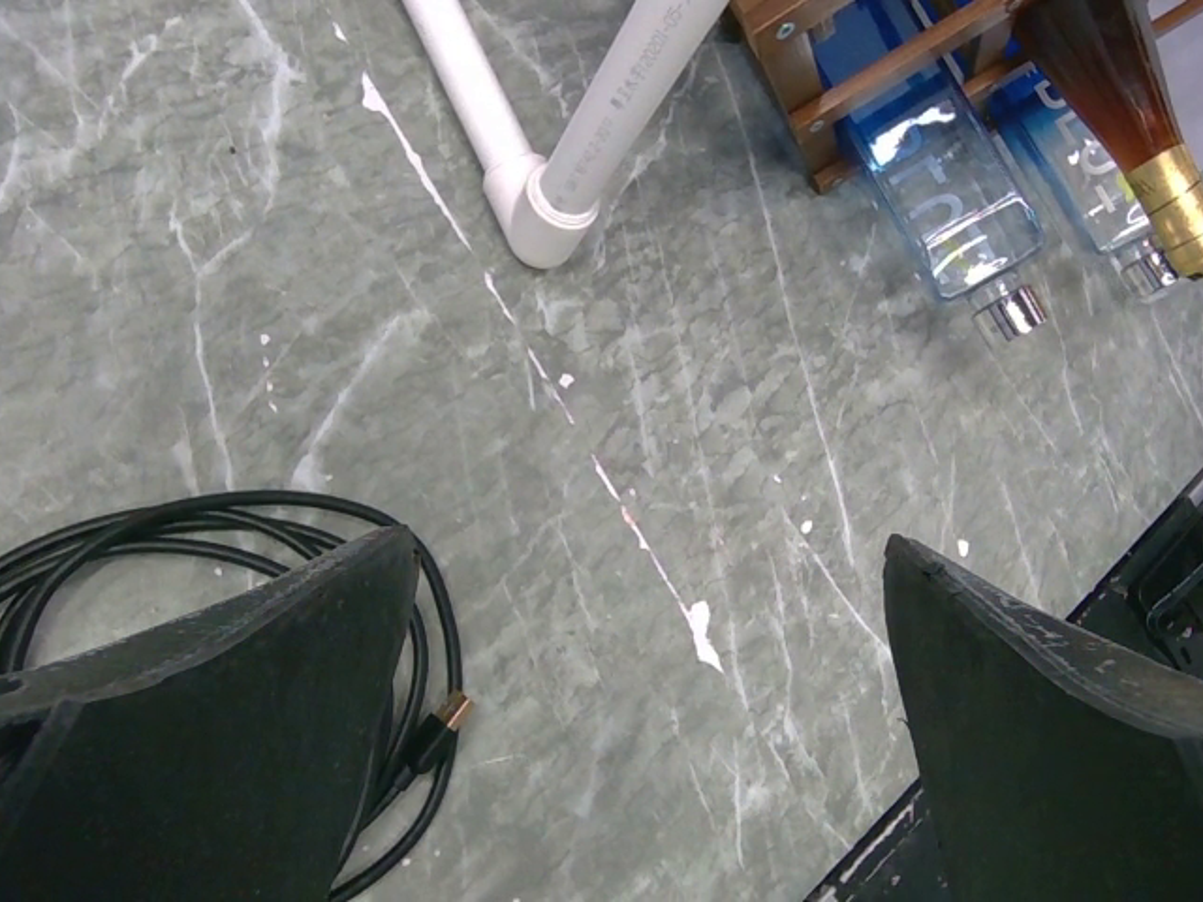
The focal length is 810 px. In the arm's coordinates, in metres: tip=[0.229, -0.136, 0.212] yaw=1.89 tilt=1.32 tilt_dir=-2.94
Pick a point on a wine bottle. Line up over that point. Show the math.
Wine bottle: at (1089, 42)
Spot straight below the gripper: (446, 679)
Offset right in the picture ≈ 0.252 m
Offset up in the picture ≈ 0.311 m
Picture right, in the arm's axes = (cos(yaw), sin(yaw)) = (cos(1.89), sin(1.89)) = (-0.314, 0.949)
Picture up, in the arm's axes = (-sin(yaw), cos(yaw)) = (-0.949, -0.314)
Move = offset right * picture right + offset up * picture up = 0.252 * (-0.314, 0.949) + 0.311 * (-0.949, -0.314) = (-0.374, 0.141) m
New position = tip + move = (0.229, -0.136) + (-0.374, 0.141) = (-0.145, 0.005) m
Distance to move = sqrt((-0.374)^2 + 0.141^2) = 0.400 m
Already lined up (within 0.02 m)? 0.400 >= 0.02, so no
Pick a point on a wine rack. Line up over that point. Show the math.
Wine rack: at (812, 102)
Spot straight below the gripper: (446, 679)
Offset right in the picture ≈ 0.120 m
Offset up in the picture ≈ 0.261 m
Picture right, in the arm's axes = (cos(yaw), sin(yaw)) = (cos(1.89), sin(1.89)) = (-0.314, 0.949)
Picture up, in the arm's axes = (-sin(yaw), cos(yaw)) = (-0.949, -0.314)
Move = offset right * picture right + offset up * picture up = 0.120 * (-0.314, 0.949) + 0.261 * (-0.949, -0.314) = (-0.285, 0.032) m
New position = tip + move = (0.229, -0.136) + (-0.285, 0.032) = (-0.056, -0.104) m
Distance to move = sqrt((-0.285)^2 + 0.032^2) = 0.287 m
Already lined up (within 0.02 m)? 0.287 >= 0.02, so no
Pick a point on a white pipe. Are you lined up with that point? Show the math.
White pipe: at (662, 55)
Spot straight below the gripper: (446, 679)
Offset right in the picture ≈ 0.020 m
Offset up in the picture ≈ 0.186 m
Picture right, in the arm's axes = (cos(yaw), sin(yaw)) = (cos(1.89), sin(1.89)) = (-0.314, 0.949)
Picture up, in the arm's axes = (-sin(yaw), cos(yaw)) = (-0.949, -0.314)
Move = offset right * picture right + offset up * picture up = 0.020 * (-0.314, 0.949) + 0.186 * (-0.949, -0.314) = (-0.183, -0.039) m
New position = tip + move = (0.229, -0.136) + (-0.183, -0.039) = (0.046, -0.175) m
Distance to move = sqrt((-0.183)^2 + (-0.039)^2) = 0.187 m
Lined up (within 0.02 m)? 0.187 >= 0.02, so no
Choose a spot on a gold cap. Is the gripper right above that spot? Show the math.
Gold cap: at (1166, 179)
Spot straight below the gripper: (446, 679)
Offset right in the picture ≈ 0.303 m
Offset up in the picture ≈ 0.251 m
Picture right, in the arm's axes = (cos(yaw), sin(yaw)) = (cos(1.89), sin(1.89)) = (-0.314, 0.949)
Picture up, in the arm's axes = (-sin(yaw), cos(yaw)) = (-0.949, -0.314)
Move = offset right * picture right + offset up * picture up = 0.303 * (-0.314, 0.949) + 0.251 * (-0.949, -0.314) = (-0.333, 0.209) m
New position = tip + move = (0.229, -0.136) + (-0.333, 0.209) = (-0.104, 0.073) m
Distance to move = sqrt((-0.333)^2 + 0.209^2) = 0.393 m
Lined up (within 0.02 m)? 0.393 >= 0.02, so no
